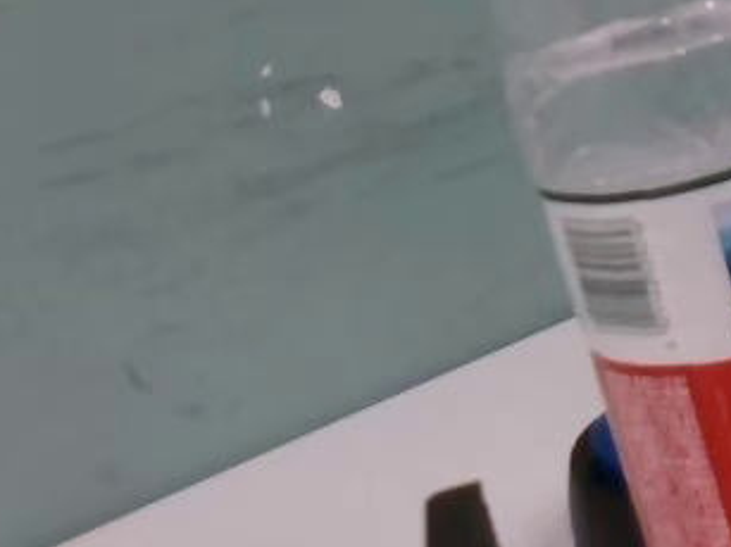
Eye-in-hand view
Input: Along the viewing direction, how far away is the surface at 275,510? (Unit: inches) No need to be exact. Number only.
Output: 20
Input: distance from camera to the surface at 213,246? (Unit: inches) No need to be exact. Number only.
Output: 22
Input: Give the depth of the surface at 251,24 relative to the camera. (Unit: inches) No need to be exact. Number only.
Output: 22
